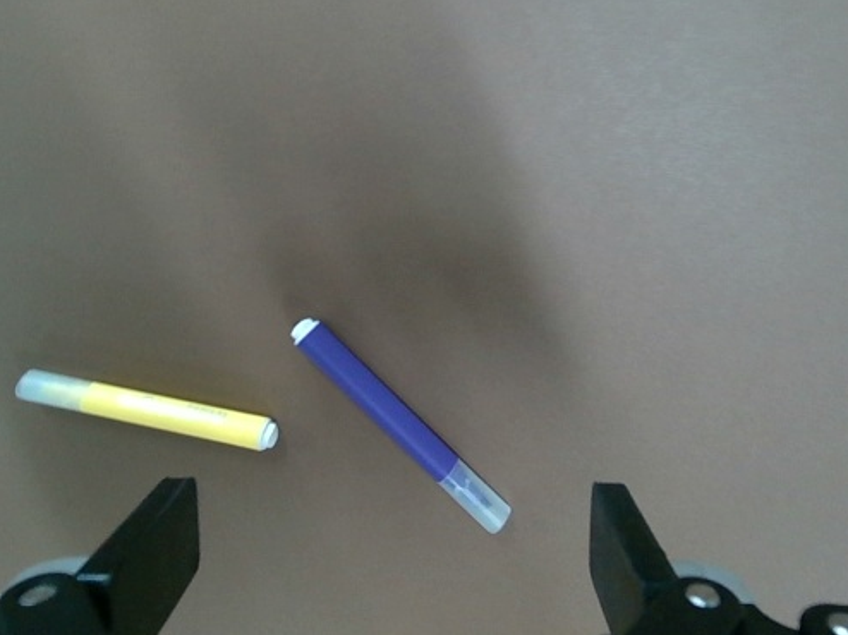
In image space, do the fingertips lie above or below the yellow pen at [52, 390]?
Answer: Below
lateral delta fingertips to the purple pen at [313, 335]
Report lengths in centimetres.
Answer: Left 4.7 centimetres
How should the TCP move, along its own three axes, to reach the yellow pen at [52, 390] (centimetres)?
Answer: Left 18.3 centimetres, down 2.6 centimetres, forward 16.5 centimetres
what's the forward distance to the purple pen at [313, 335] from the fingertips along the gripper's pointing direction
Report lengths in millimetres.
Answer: Roughly 144 millimetres
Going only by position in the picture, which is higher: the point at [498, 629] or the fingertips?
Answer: The fingertips
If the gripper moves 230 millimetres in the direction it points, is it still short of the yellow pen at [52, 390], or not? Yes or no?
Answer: No
